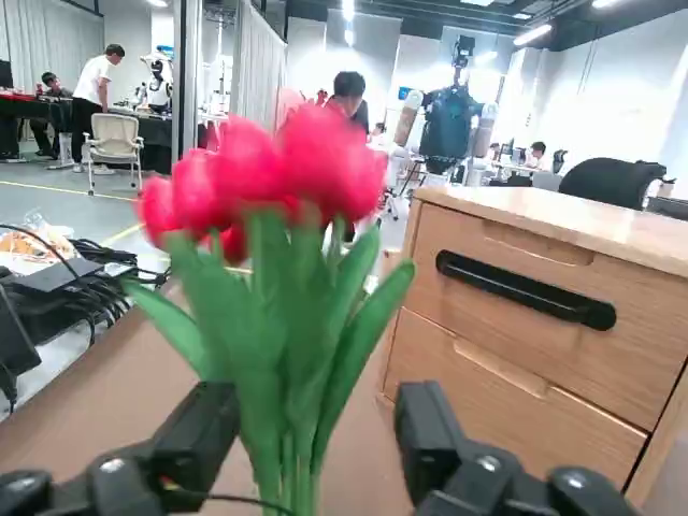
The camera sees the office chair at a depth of 15 ft.
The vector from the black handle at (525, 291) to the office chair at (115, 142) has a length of 17 ft.
